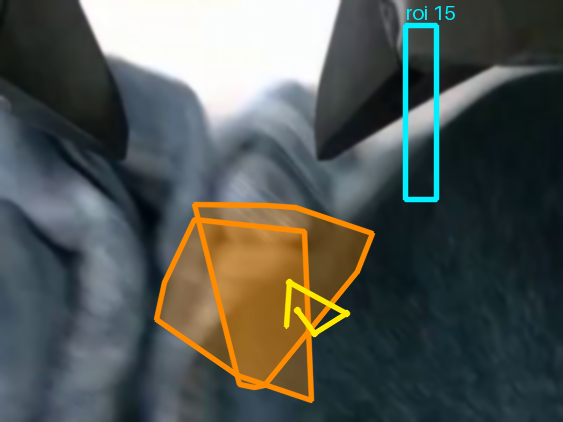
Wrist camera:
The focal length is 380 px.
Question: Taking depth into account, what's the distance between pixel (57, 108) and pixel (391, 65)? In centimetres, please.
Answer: 6.2

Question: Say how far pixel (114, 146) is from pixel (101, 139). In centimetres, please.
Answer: 0.7

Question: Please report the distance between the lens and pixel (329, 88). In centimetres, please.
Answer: 9.2

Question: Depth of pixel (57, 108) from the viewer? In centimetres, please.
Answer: 7.0

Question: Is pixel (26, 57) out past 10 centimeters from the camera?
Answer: nope

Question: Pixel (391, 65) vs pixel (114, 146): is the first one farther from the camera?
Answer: nope

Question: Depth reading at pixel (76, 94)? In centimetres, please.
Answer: 7.7

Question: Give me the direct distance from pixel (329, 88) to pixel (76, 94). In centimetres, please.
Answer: 5.7

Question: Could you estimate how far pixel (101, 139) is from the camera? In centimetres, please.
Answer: 8.7

